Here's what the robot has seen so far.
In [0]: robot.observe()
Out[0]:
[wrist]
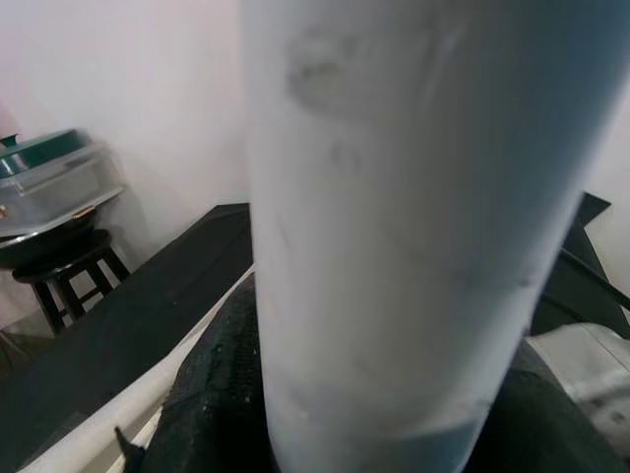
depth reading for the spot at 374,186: 5 centimeters
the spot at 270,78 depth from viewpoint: 6 centimeters
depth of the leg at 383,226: 5 centimeters
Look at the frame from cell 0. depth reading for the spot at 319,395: 6 centimeters
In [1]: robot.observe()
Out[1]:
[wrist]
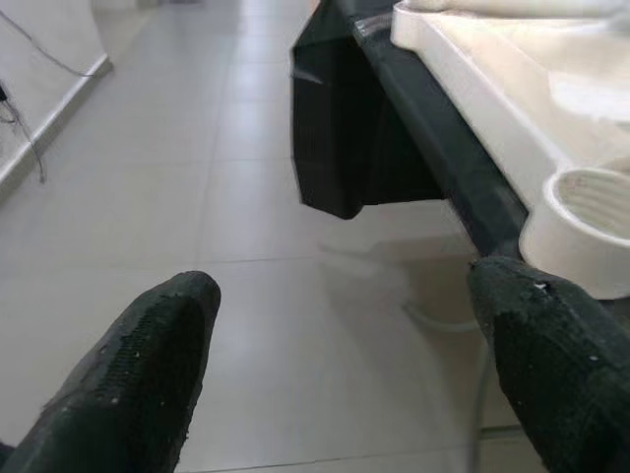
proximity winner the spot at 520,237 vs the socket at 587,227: the socket at 587,227
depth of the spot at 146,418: 6 centimeters
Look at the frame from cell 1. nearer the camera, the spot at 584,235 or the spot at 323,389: the spot at 584,235
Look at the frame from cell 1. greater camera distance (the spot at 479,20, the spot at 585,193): the spot at 479,20
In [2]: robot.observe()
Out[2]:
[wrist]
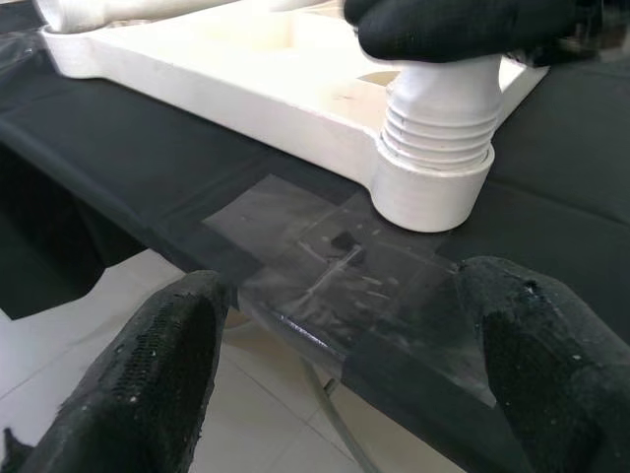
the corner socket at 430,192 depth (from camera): 20 centimeters
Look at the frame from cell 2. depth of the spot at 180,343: 7 centimeters
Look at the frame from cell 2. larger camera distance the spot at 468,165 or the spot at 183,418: the spot at 468,165
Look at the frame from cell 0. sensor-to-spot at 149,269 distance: 76 centimeters
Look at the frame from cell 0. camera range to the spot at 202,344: 7 centimeters
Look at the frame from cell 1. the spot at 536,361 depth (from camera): 7 centimeters
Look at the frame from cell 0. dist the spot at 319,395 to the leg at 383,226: 3 centimeters
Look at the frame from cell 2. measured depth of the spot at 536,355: 7 centimeters
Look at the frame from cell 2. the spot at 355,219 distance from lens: 23 centimeters
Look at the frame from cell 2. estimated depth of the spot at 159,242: 21 centimeters
